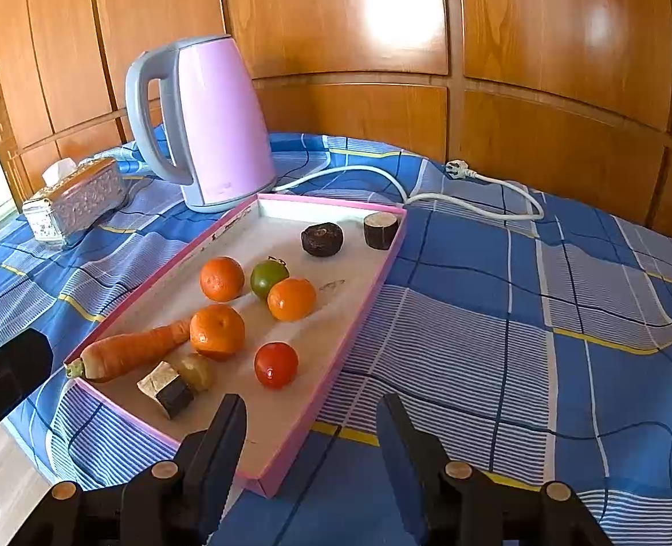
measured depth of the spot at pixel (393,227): 342 mm
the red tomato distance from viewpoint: 215 mm
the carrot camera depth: 219 mm
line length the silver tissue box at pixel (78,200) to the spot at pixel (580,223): 761 mm
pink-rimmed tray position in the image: (364,309)
